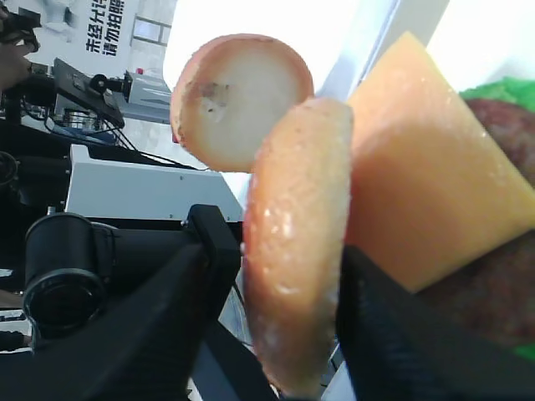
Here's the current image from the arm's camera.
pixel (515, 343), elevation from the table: 47 mm
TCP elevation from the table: 116 mm
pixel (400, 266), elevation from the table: 58 mm
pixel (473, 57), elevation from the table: 0 mm
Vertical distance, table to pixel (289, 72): 38 mm
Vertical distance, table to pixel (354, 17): 0 mm
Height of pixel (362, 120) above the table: 60 mm
